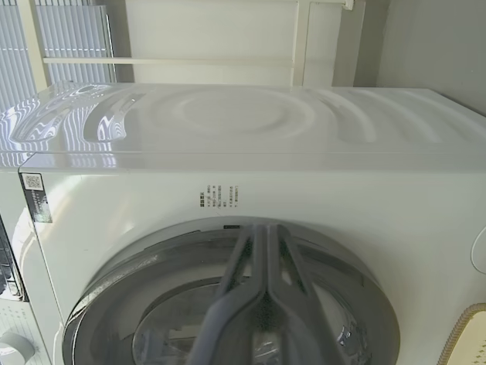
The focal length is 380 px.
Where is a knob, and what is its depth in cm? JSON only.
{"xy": [11, 351], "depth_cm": 53.4}
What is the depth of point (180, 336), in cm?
54.7
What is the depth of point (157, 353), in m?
0.562
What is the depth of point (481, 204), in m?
0.467
